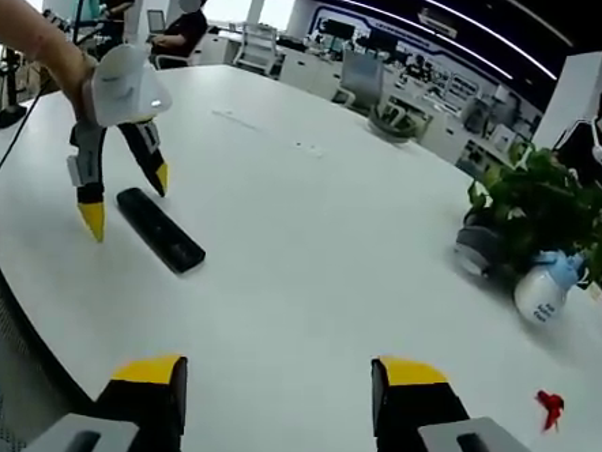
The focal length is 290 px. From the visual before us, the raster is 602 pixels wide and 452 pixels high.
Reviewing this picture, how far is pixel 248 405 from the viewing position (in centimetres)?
19.8

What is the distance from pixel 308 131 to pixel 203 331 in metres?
0.599

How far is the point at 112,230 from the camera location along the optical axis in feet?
0.927

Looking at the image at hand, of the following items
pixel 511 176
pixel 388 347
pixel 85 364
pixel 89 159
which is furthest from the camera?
pixel 511 176

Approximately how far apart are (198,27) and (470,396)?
2760 mm

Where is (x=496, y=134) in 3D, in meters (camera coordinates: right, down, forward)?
(2.283, -1.058, 2.640)

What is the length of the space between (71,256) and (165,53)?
2.390 meters

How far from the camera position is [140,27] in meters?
2.826

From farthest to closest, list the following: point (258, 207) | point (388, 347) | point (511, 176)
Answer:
point (511, 176) > point (258, 207) > point (388, 347)

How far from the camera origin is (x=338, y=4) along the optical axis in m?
4.776

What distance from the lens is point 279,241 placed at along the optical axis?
14.24 inches

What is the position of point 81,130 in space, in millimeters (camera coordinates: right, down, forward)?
(-210, -95, 206)

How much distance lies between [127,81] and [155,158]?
135 millimetres

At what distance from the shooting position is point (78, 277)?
8.74 inches

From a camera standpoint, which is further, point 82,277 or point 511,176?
point 511,176

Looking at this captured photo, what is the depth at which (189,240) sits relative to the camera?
0.295m

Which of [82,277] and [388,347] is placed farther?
[388,347]

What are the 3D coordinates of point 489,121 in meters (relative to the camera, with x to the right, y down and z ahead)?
(2.218, -1.205, 2.659)

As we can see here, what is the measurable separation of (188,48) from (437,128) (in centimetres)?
229.3

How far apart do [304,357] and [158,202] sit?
0.265m

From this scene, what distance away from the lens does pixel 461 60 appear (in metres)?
4.404

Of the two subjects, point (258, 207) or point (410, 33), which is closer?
point (258, 207)

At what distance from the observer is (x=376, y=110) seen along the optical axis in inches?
36.98
